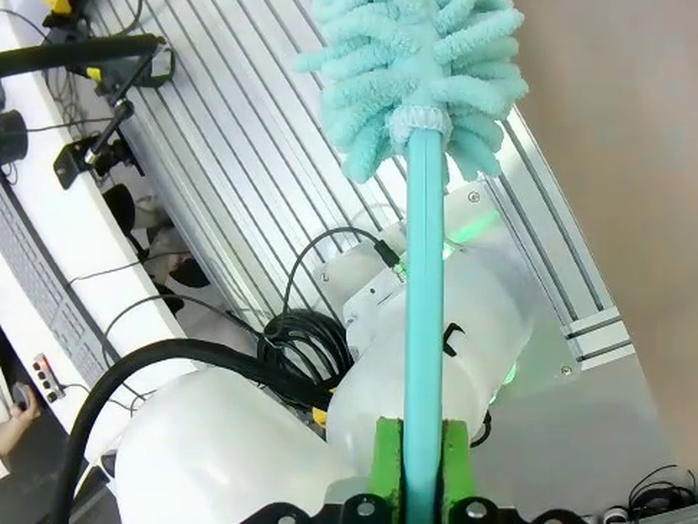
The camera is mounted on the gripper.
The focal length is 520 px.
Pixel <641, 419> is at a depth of 1.245 m.
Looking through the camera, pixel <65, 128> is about 0.623 m away.
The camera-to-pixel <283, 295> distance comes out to 0.669 m.
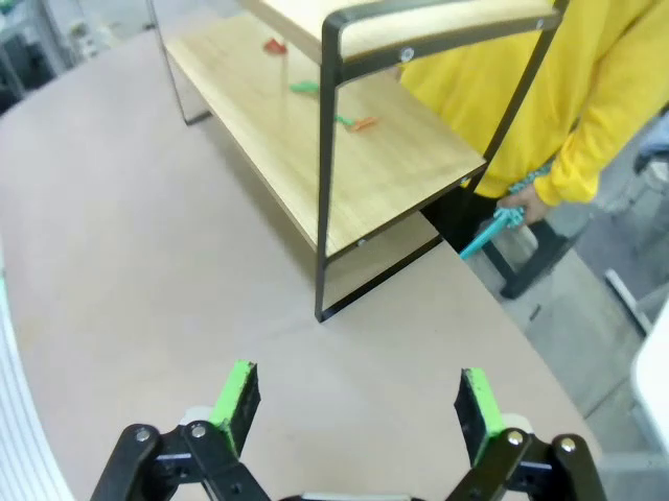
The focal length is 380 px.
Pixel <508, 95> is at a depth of 0.494 m.
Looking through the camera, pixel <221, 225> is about 0.489 m away.
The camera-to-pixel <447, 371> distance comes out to 0.419 m.
